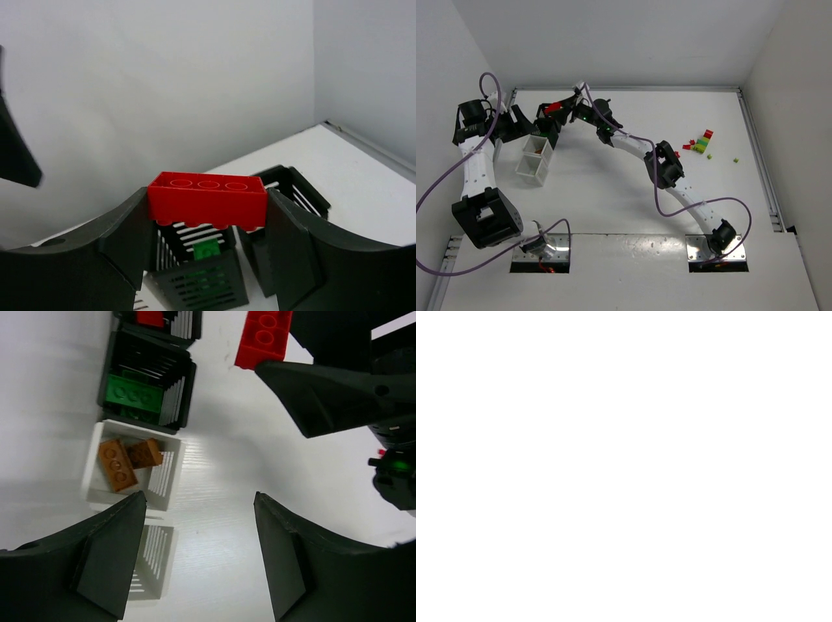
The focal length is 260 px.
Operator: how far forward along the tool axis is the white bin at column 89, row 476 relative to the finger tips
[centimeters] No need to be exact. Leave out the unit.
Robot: 5
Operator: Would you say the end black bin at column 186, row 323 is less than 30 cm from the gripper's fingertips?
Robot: yes
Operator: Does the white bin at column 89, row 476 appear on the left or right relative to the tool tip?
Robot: left
